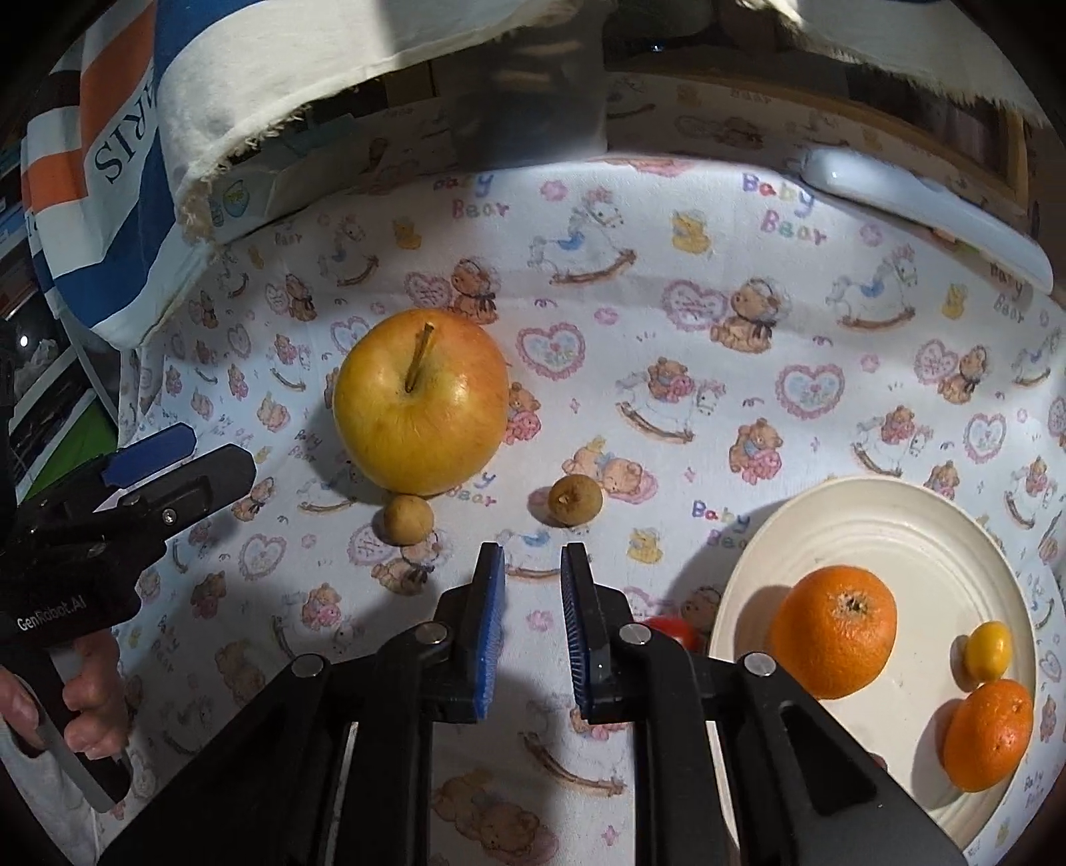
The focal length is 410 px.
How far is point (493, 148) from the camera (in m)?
0.14
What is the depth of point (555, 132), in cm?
13.9
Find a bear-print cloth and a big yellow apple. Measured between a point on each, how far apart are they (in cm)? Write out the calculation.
Bear-print cloth: at (775, 359), depth ~ 16.0 cm
Big yellow apple: at (420, 392), depth ~ 16.6 cm
Gap across the image ~ 15.8 cm
Depth gap = 16.6 - 16.0 = 0.6 cm
Straight-line distance = sqrt(gap across the image**2 + depth gap**2) = sqrt(15.8**2 + 0.6**2) = 15.8 cm
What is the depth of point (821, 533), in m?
0.15
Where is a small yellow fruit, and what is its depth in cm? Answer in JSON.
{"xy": [408, 515], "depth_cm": 17.6}
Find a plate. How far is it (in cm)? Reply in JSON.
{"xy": [883, 512], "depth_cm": 14.4}
